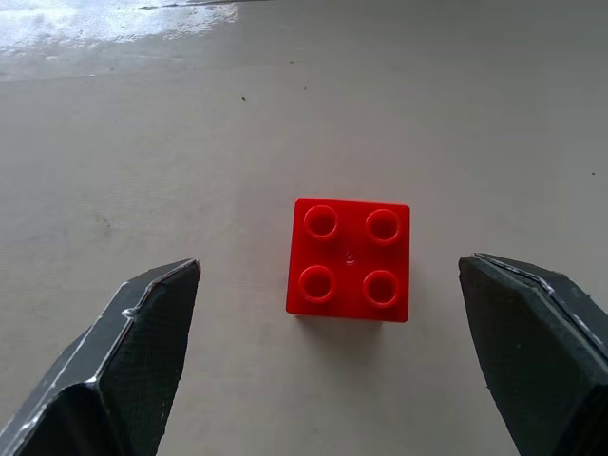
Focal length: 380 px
which farther the point at (215, 201) or the point at (413, 407) - the point at (215, 201)
viewer distance to the red cube at (350, 258) - 10.1 centimetres
distance the red cube at (350, 258) to the point at (215, 201) - 5.8 centimetres
